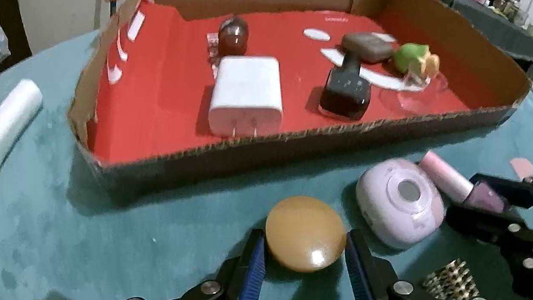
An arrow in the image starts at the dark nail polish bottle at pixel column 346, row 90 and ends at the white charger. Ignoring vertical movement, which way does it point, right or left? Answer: Left
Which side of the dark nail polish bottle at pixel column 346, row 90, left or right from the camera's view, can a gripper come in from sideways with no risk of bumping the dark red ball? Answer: Right
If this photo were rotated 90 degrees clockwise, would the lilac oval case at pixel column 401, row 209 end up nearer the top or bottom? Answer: Bottom
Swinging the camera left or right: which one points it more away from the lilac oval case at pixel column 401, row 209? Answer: Left
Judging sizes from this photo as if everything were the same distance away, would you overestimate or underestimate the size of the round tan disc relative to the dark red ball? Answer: Overestimate
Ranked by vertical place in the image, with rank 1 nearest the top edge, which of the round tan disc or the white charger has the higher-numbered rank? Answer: The round tan disc
